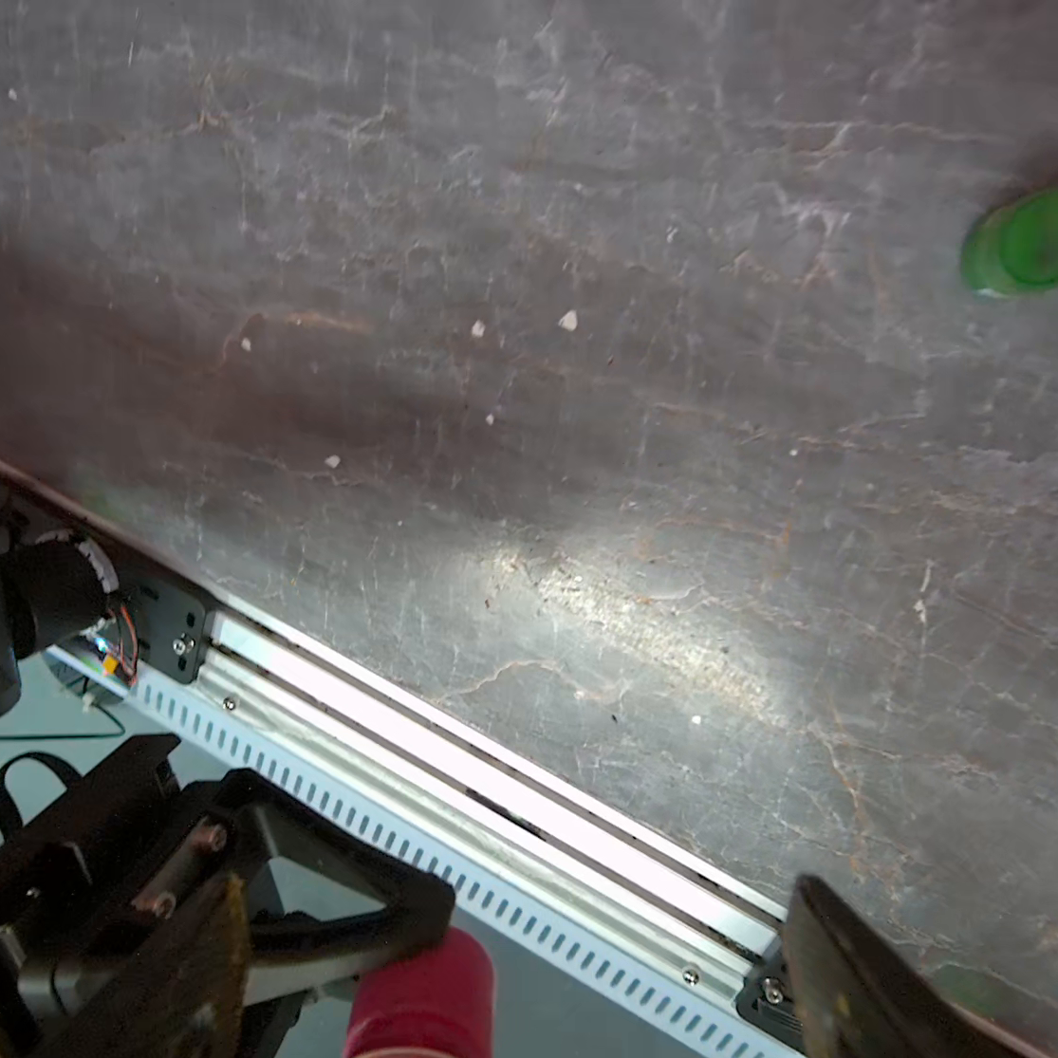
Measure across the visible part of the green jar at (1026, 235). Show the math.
Actual size: about 3.2 cm
Endpoints: (1012, 203), (1050, 288)
Apparent size = sqrt((1050 - 1012)^2 + (288 - 203)^2) = 93 px
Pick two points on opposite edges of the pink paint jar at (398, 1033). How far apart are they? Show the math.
Actual size: about 3.0 cm
Endpoints: (349, 1033), (491, 1035)
Apparent size = sqrt((491 - 349)^2 + (1035 - 1033)^2) = 142 px
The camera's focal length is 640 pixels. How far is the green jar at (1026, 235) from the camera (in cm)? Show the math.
Distance from the camera = focal length * actual size / apparent size = 640 * 3.2 / 93 = 22.0 cm
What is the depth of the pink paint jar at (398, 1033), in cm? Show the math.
Distance from the camera = focal length * actual size / apparent size = 640 * 3.0 / 142 = 13.5 cm
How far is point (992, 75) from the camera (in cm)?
25.2
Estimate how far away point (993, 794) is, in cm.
33.2
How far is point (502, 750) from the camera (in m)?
0.41
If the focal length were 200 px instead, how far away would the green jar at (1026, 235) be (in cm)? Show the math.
Distance from the camera = focal length * actual size / apparent size = 200 * 3.2 / 93 = 6.9 cm
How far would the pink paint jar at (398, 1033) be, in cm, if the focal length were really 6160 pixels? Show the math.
Distance from the camera = focal length * actual size / apparent size = 6160 * 3.0 / 142 = 130.1 cm
